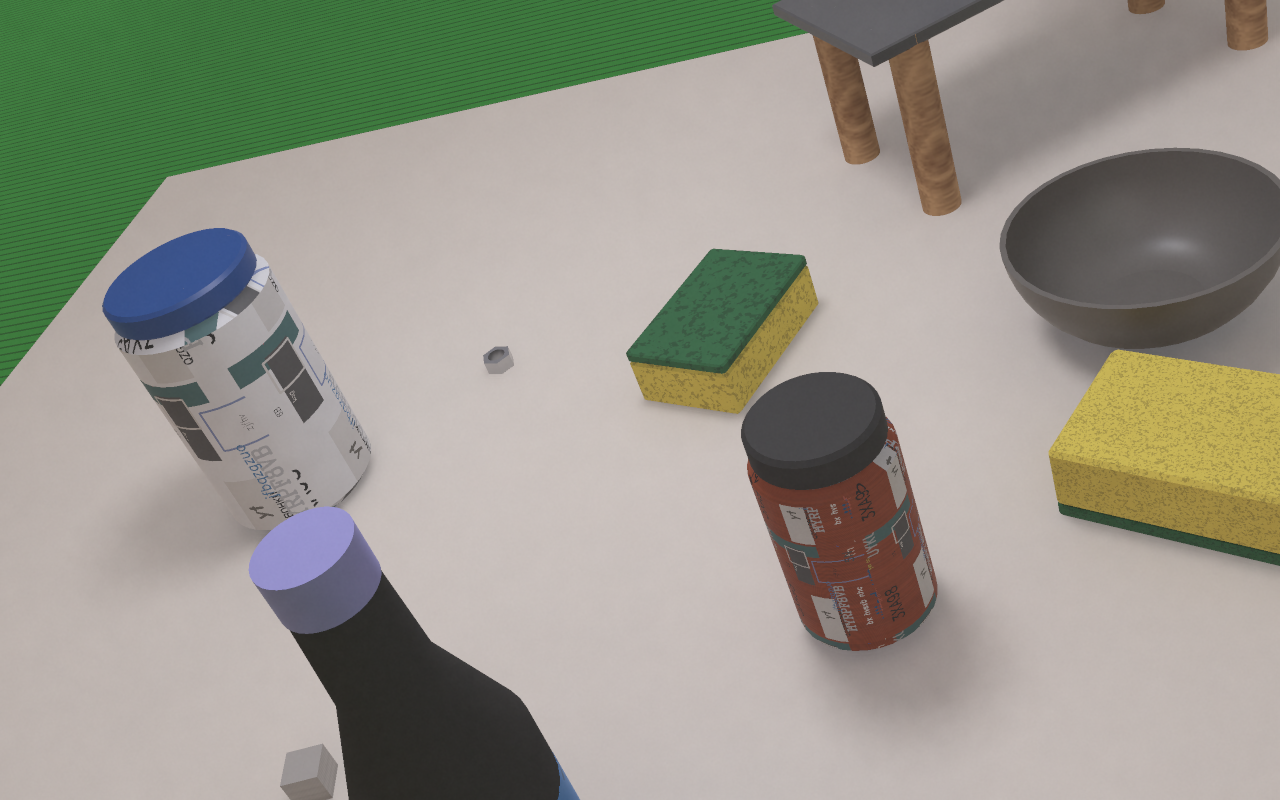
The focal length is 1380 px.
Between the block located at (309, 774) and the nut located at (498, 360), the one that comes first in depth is the block.
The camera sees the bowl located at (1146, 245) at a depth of 711mm.
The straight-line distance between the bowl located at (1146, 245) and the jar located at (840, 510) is 290mm.
